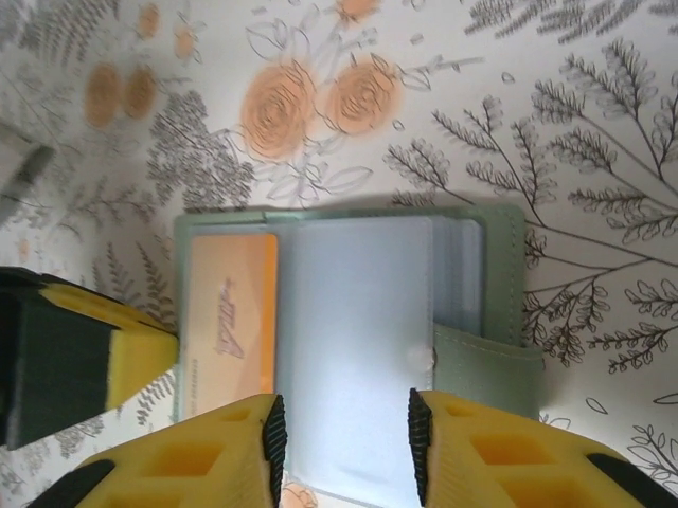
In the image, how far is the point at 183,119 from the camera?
20.9 cm

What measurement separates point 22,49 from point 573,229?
39.9 centimetres

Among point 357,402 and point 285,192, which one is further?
point 285,192

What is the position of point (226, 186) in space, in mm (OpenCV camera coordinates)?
(-54, -31, 191)

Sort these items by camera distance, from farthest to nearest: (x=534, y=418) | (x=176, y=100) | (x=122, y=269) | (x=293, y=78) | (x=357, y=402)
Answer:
(x=122, y=269) → (x=176, y=100) → (x=293, y=78) → (x=357, y=402) → (x=534, y=418)

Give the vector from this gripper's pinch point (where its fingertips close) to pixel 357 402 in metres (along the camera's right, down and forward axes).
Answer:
(0.004, 0.016, 0.051)

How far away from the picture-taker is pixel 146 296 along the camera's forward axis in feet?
0.732

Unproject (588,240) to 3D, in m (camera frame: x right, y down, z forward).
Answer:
(0.069, -0.004, 0.114)

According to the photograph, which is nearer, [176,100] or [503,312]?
[503,312]

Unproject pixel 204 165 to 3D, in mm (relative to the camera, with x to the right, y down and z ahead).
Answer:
(-66, -43, 200)

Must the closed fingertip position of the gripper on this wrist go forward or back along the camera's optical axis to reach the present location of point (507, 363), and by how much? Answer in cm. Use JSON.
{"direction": "forward", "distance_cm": 2.2}

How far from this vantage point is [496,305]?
4.90 inches

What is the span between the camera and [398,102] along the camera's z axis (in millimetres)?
146

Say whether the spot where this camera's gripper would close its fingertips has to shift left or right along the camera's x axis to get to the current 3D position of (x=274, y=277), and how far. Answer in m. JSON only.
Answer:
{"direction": "left", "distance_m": 0.027}

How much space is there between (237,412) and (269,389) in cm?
8.5

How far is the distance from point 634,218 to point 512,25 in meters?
0.068

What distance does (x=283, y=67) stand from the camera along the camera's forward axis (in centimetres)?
17.4

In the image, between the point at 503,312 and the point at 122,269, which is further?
the point at 122,269

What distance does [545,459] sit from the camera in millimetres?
64

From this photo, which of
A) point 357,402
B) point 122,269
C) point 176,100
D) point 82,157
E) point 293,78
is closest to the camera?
point 357,402

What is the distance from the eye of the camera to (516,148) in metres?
0.125

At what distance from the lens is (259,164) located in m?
0.181

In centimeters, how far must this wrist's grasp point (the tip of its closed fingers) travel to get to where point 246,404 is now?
2.4

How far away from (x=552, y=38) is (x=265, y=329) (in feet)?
0.452

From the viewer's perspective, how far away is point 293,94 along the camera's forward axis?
0.562ft

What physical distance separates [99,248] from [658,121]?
27.4 centimetres

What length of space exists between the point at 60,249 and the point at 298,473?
22.8 centimetres
